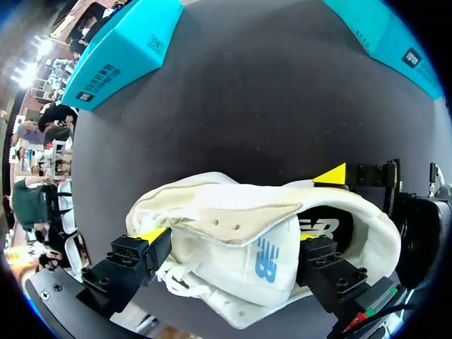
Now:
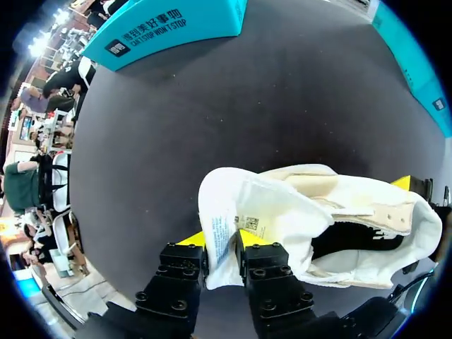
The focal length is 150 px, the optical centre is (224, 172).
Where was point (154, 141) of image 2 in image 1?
[116, 170]
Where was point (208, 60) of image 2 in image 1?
[140, 98]
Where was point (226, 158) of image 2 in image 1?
[152, 177]
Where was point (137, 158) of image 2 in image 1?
[110, 183]
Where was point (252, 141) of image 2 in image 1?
[165, 162]
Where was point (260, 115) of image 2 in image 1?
[169, 139]
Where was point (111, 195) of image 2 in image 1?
[101, 211]
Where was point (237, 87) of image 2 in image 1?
[155, 119]
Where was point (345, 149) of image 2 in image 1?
[247, 150]
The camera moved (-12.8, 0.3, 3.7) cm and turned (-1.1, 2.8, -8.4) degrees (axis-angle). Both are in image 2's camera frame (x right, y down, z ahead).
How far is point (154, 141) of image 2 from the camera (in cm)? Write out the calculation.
Same point in image 1: (116, 170)
Lens distortion: too large to triangulate
Depth by eye: about 20.7 cm
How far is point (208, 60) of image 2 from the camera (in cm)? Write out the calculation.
Same point in image 1: (140, 98)
Lens distortion: too large to triangulate
Depth by eye: about 18.8 cm
